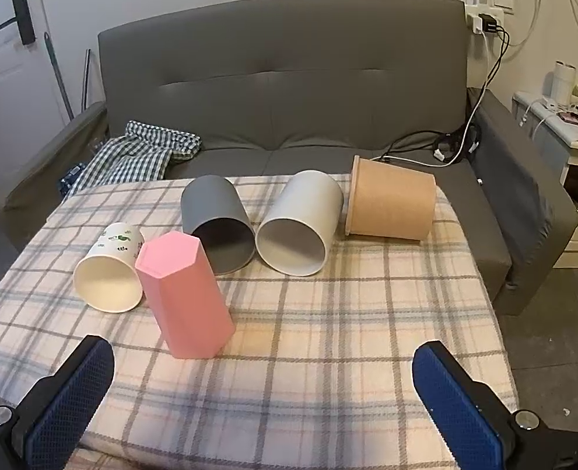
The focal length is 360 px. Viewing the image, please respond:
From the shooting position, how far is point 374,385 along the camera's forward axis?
0.257 meters

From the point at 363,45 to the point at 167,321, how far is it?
0.903 metres

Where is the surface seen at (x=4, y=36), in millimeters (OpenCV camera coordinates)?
(-1223, -880, 1015)

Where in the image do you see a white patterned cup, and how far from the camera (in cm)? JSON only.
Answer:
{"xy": [109, 273], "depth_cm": 32.4}

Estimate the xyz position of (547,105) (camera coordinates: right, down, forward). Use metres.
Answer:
(0.789, -0.386, 0.829)

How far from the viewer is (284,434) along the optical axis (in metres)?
0.230

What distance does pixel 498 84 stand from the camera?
0.974m

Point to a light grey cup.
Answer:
[299, 224]

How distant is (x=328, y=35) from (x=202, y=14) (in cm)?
37.2

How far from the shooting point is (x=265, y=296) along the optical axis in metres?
0.339

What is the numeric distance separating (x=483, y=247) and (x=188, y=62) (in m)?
0.939

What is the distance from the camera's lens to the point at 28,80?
115.8 cm

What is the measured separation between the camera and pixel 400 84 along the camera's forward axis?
91.1 cm

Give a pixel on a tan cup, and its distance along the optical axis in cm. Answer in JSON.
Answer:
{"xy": [391, 206], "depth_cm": 34.6}

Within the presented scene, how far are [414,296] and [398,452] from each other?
0.153 metres

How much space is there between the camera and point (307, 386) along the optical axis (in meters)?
0.261

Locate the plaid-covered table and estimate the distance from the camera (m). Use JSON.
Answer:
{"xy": [323, 369], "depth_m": 0.273}

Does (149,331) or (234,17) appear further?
(234,17)

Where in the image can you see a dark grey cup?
(219, 220)

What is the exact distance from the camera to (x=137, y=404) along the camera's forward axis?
0.250 meters

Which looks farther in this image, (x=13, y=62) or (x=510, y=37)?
(x=13, y=62)

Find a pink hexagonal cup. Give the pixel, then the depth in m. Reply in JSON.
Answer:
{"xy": [185, 300], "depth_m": 0.248}

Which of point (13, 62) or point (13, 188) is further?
point (13, 62)
